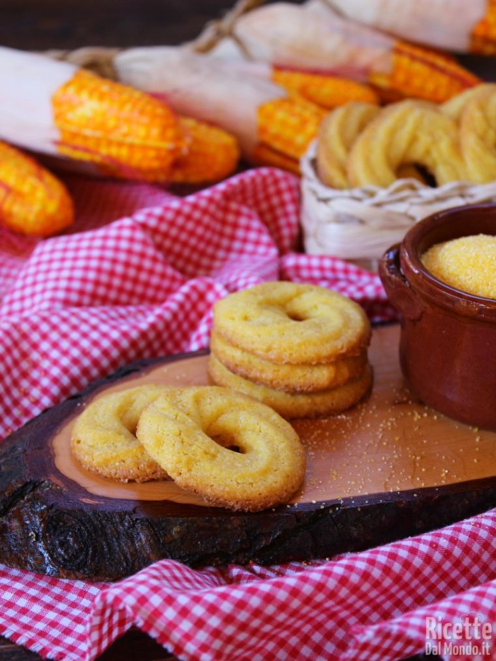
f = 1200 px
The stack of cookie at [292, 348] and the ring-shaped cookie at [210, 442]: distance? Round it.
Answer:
around 5 cm
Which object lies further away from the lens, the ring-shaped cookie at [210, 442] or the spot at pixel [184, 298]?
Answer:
the spot at pixel [184, 298]
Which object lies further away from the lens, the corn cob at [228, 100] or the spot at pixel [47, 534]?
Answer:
the corn cob at [228, 100]
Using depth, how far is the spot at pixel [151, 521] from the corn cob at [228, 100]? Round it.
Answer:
around 31 cm
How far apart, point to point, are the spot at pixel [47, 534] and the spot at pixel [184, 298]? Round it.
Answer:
around 16 cm
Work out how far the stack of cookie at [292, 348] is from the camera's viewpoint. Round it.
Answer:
around 47 cm
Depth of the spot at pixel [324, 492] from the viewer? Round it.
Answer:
around 46 cm
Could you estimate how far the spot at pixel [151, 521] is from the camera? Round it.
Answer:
around 45 cm
